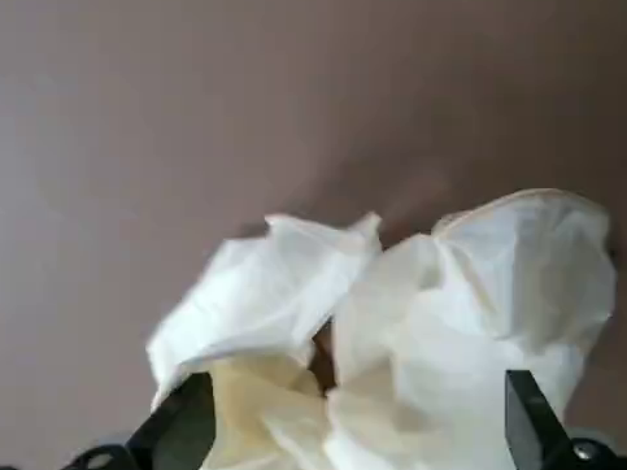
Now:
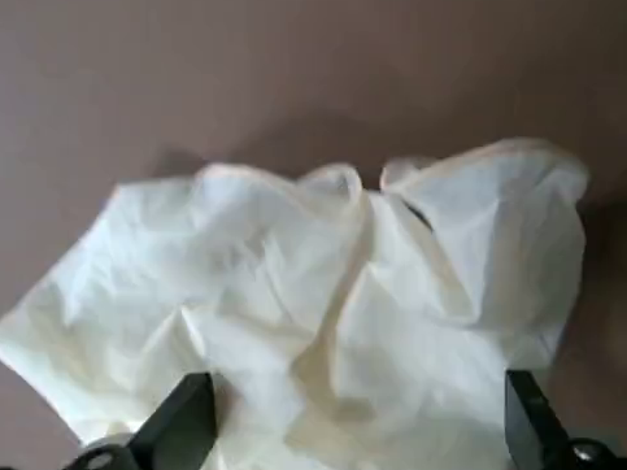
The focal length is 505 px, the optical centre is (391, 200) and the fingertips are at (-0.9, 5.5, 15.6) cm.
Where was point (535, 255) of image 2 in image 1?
[560, 281]
